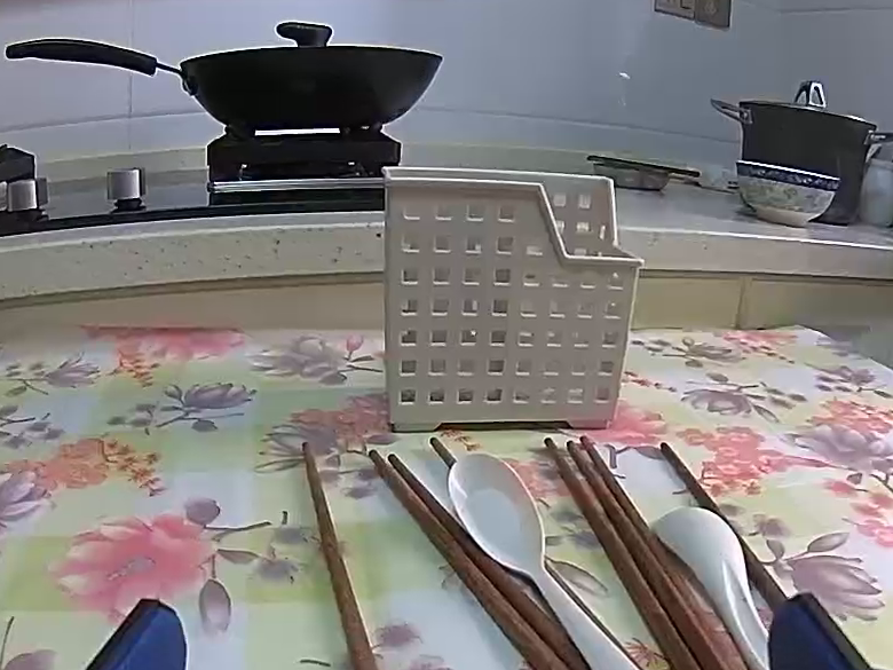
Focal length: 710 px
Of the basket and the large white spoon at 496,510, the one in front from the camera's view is the large white spoon.
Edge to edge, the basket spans 14.2 cm.
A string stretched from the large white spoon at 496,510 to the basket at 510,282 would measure 13.9 cm.
